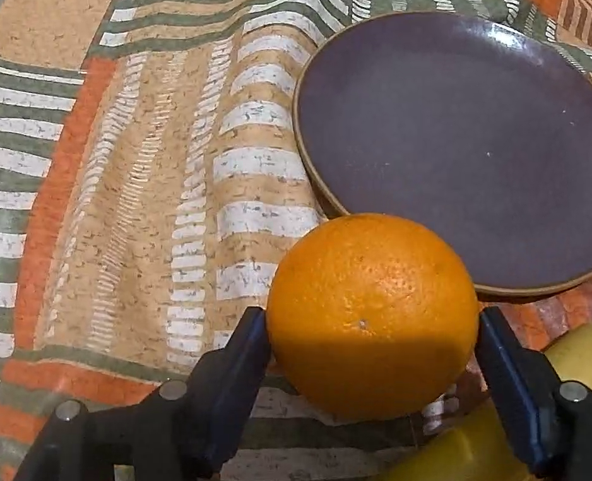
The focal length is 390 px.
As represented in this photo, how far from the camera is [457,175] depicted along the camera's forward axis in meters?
0.171

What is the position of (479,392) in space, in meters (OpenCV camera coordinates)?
(0.063, 0.056, 0.121)

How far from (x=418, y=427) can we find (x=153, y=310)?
4.34 inches

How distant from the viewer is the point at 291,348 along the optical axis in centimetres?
10.3

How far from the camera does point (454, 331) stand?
0.310ft

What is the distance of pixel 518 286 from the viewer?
13.2 centimetres

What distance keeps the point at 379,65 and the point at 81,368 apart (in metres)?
0.204

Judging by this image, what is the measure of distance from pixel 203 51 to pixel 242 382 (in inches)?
8.04

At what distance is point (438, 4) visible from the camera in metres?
0.255

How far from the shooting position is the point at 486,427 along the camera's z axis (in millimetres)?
96

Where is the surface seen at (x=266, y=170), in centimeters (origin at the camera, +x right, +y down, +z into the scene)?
(-1.2, -2.8, 15.7)

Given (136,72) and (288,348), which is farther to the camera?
(136,72)

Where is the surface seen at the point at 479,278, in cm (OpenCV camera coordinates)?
(6.9, 1.5, 13.5)

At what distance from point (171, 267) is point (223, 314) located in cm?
3.5

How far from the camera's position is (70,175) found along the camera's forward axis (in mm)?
181

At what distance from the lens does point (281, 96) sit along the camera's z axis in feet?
0.575

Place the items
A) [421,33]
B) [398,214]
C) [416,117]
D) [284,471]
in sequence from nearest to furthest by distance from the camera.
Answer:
1. [284,471]
2. [398,214]
3. [416,117]
4. [421,33]

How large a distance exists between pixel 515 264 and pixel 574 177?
0.246 ft

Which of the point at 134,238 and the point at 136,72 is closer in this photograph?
the point at 134,238

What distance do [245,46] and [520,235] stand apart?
17.2 centimetres

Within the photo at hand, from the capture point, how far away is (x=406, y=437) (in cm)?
11.7

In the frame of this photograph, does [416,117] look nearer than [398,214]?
No

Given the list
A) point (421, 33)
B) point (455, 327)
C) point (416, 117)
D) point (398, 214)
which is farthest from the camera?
point (421, 33)
